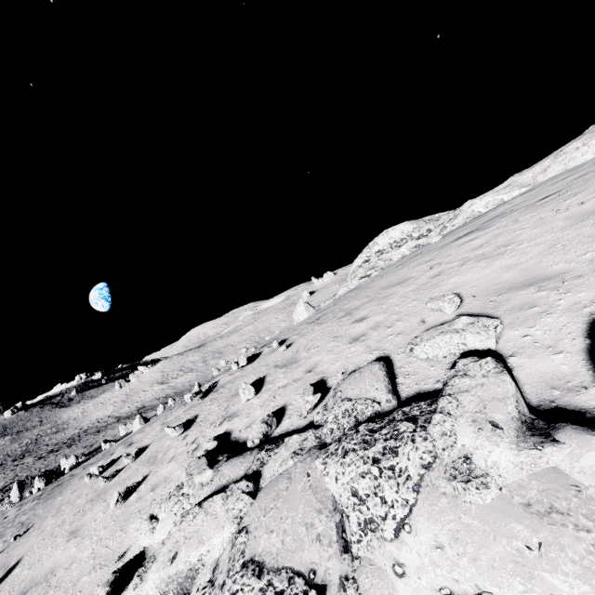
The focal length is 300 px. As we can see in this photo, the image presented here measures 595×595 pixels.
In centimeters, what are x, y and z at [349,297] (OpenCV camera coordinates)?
(199, 2, 1147)

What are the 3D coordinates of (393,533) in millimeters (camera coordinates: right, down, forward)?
(862, 2110, 2664)

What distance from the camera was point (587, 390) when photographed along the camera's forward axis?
3.03 metres

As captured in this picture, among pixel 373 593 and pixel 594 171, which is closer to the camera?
pixel 373 593

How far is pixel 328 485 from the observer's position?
3.43 m

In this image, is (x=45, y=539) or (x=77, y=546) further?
(x=45, y=539)

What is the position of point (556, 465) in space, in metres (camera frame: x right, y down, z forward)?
(2.07, 1.34, 2.38)

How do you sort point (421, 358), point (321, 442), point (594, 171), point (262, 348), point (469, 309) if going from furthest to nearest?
point (262, 348), point (594, 171), point (469, 309), point (421, 358), point (321, 442)

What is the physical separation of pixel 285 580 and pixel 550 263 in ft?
20.3

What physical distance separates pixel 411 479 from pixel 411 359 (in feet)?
8.52

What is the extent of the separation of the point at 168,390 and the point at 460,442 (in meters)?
64.5

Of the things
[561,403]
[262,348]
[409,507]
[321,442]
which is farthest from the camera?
[262,348]

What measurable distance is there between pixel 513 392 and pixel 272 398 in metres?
5.06

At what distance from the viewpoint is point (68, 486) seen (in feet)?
36.0

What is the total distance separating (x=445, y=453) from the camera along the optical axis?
287 centimetres

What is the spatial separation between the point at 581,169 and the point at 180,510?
1407 cm

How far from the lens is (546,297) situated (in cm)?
458

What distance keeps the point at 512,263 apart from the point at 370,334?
3.26 meters

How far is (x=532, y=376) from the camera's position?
11.6 feet

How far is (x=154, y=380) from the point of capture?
231 ft

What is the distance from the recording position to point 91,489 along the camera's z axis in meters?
8.70

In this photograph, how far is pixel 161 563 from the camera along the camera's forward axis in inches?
141

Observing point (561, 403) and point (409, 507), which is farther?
point (561, 403)
